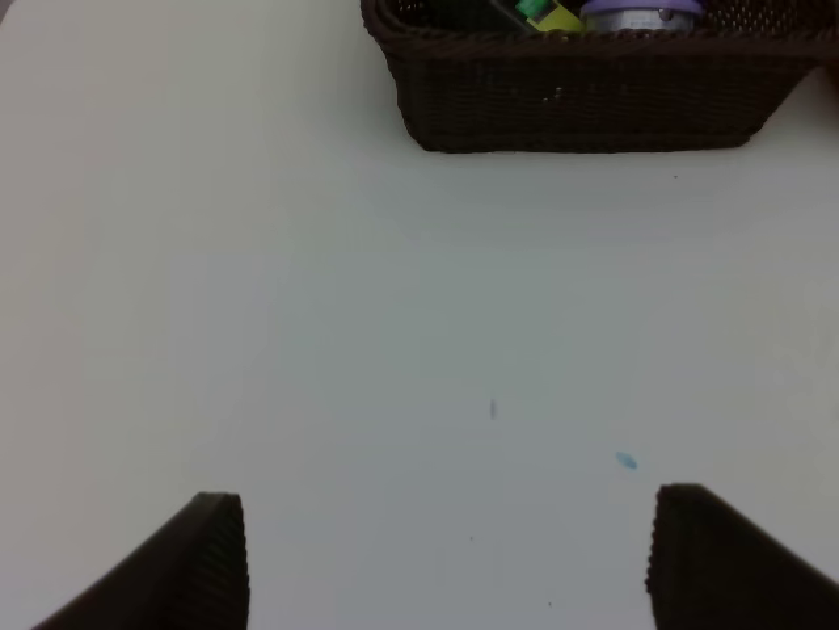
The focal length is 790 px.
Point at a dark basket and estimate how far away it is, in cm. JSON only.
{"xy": [590, 92], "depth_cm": 49.3}
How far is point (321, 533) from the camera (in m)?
0.38
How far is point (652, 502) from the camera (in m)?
0.40
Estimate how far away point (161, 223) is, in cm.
49.4
